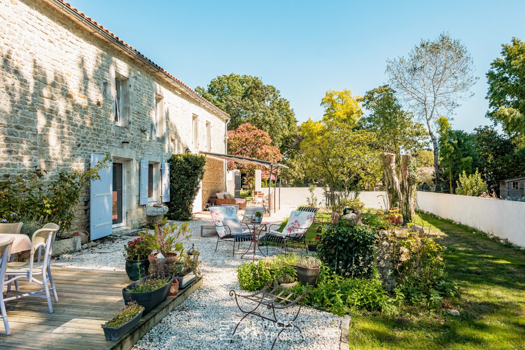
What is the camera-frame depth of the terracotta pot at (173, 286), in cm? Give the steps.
Edges: (175, 277), (170, 295)
True size across the view: about 22.9 cm
Size in the image = sqrt((175 - 170)^2 + (295 - 277)^2) = 19 px
Focal length: about 300 px
Distance = focal length * true size / size in the image = 300 * 22.9 / 19 = 361.6 cm
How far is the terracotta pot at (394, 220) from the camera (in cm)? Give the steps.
Edges: (386, 219), (403, 218)
True size across the view: about 29.6 cm
Size in the image = sqrt((403 - 386)^2 + (219 - 218)^2) = 17 px
Distance = focal length * true size / size in the image = 300 * 29.6 / 17 = 522.4 cm
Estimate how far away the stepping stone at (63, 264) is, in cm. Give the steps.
Edges: (50, 264), (71, 264)
True size across the view: about 35.4 cm
Size in the image = 71 - 50 = 21 px
Distance = focal length * true size / size in the image = 300 * 35.4 / 21 = 505.7 cm
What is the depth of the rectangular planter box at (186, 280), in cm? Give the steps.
Edges: (177, 280), (196, 275)
True size across the view: about 25.8 cm
Size in the image = sqrt((196 - 177)^2 + (280 - 275)^2) = 20 px
Distance = focal length * true size / size in the image = 300 * 25.8 / 20 = 387.0 cm
